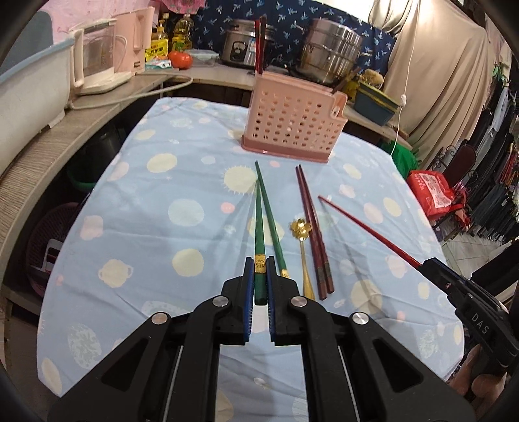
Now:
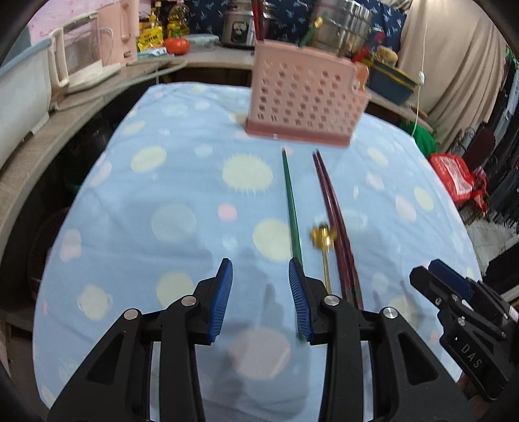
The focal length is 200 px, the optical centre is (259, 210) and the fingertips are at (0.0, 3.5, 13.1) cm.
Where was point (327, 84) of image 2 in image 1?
[311, 112]
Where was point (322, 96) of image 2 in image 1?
[306, 121]
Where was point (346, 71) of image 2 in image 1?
[327, 100]
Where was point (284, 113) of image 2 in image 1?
[275, 134]
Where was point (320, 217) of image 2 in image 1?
[299, 216]
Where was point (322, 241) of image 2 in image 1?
[300, 232]
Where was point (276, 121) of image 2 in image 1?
[268, 140]
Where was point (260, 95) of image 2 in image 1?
[256, 119]
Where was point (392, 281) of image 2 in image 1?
[358, 267]
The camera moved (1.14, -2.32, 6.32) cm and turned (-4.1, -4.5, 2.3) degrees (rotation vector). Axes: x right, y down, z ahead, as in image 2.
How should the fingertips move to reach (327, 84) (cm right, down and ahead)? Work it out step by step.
Same point in image 1: (311, 112)
Lens distortion: too large to triangulate
Estimated depth ≈ 22.4 cm
Right of the camera ≈ 9.4 cm
Down from the camera ≈ -17.3 cm
Offset = (right, down, depth) - fingertips = (9.4, -17.3, 22.4) - (0.0, 3.5, 13.1) = (9.4, -20.8, 9.3) cm
Between the fingers? no
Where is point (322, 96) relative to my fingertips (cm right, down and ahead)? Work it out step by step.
Same point in image 1: (306, 121)
Lens distortion: too large to triangulate
Estimated depth ≈ 24.0 cm
Right of the camera ≈ 9.0 cm
Down from the camera ≈ -16.1 cm
Offset = (right, down, depth) - fingertips = (9.0, -16.1, 24.0) - (0.0, 3.5, 13.1) = (9.0, -19.6, 10.9) cm
Between the fingers? no
